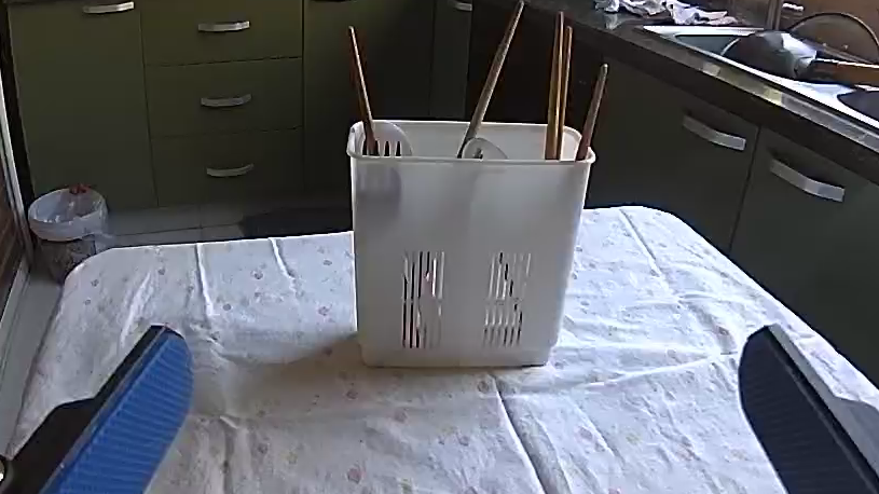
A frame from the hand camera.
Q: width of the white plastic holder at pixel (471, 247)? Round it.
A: 14 centimeters.
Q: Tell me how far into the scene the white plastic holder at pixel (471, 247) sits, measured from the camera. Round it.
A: 40 centimeters.
